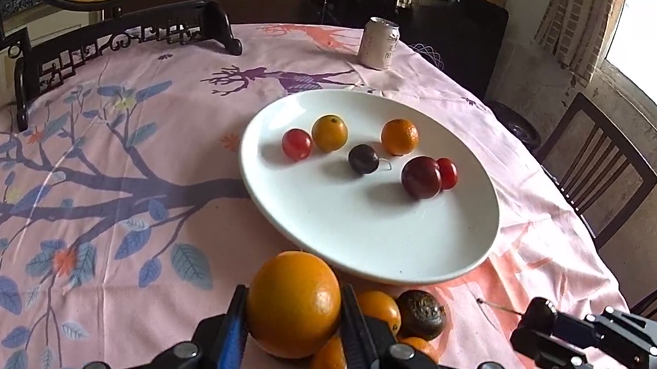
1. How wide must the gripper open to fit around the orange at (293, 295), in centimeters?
3.3
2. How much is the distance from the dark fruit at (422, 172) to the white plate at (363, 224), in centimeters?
7.4
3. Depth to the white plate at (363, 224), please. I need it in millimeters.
252
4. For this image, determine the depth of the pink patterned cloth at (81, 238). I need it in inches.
8.4
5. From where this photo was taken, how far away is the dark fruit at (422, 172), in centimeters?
25.8
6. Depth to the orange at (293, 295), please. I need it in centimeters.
10.0
